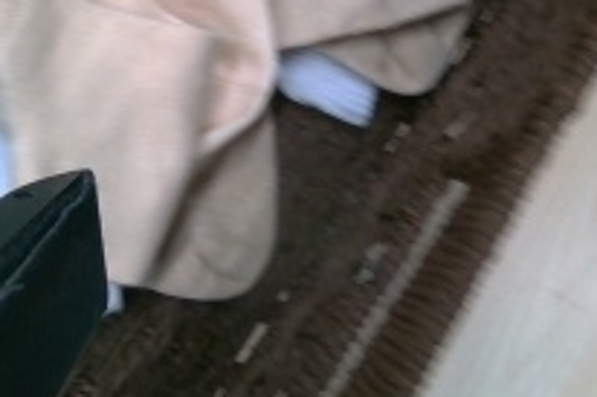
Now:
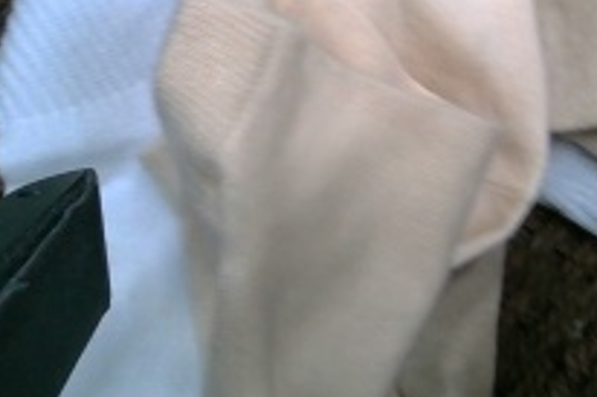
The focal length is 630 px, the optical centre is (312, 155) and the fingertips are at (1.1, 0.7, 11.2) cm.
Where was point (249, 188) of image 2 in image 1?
[20, 89]
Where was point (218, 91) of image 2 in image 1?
out of view
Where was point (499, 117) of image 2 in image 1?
[234, 33]
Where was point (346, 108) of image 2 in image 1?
[94, 31]
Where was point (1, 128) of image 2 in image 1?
out of view
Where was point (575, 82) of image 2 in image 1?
[310, 5]
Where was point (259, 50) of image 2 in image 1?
out of view
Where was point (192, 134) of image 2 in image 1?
out of view
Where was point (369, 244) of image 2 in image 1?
[126, 127]
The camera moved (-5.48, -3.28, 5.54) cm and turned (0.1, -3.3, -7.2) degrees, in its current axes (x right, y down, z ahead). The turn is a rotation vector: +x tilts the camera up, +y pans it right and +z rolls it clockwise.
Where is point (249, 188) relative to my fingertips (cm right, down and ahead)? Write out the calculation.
In image 1: (20, 89)
Lens distortion: small
Without the rotation = (20, 89) rotated by (-0.1, 3.3, 7.2) degrees = (73, 59)
Disparity in x = 73 - 249 = -176 px
Pixels from centre = 73 - 312 = -239 px
Depth = (focal length · move right - pixels from centre · move ahead) / disparity = (630 · (-5.48) - (-239) · 5.54) / (-176) = (-3452.4 - (-1324.06)) / (-176) = -2128.34 / (-176) = 12.1 cm
Right of the camera = (x - centre x) · depth / focal length = (249 - 312) · 12.1 / 630 = -1.2 cm
Down from the camera = (y - centre y) · depth / focal length = (188 - 155) · 12.1 / 630 = 0.6 cm
From the fingertips = (right, down, depth) - fingertips = (-1.2, 0.6, 12.1) - (1.1, 0.7, 11.2) = (-2.3, -0.1, 0.9) cm
Would closing now pinch that exact spot? maybe
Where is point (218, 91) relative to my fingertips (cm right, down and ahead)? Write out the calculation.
In image 1: out of view, so can't triangulate
Depth by eye ≈ 11.9 cm
Right of the camera = (x - centre x) · depth / focal length = (218 - 312) · 11.9 / 630 = -1.8 cm
Down from the camera = (y - centre y) · depth / focal length = (91 - 155) · 11.9 / 630 = -1.2 cm
From the fingertips = (right, down, depth) - fingertips = (-1.8, -1.2, 11.9) - (1.1, 0.7, 11.2) = (-2.9, -1.9, 0.7) cm
Would closing now pinch that exact spot? maybe
